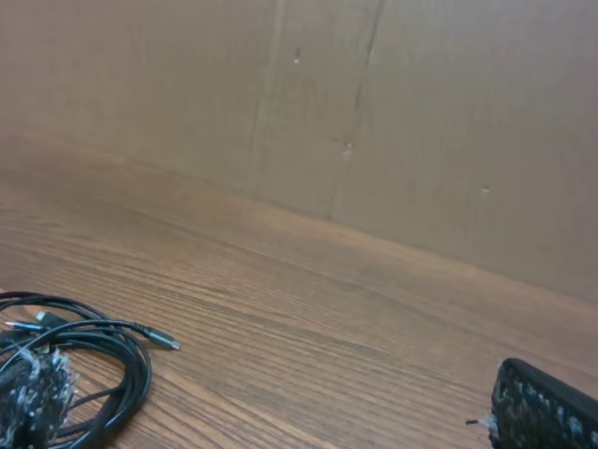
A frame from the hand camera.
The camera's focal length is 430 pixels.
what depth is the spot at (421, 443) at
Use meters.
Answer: 0.322 m
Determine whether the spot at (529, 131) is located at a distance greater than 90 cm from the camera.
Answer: nope
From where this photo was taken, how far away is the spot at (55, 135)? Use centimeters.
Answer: 80.6 cm
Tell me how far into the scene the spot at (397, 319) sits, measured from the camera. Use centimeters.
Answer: 46.2 cm
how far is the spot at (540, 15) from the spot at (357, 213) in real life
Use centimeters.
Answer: 32.9 cm
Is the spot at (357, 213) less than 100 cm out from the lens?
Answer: yep
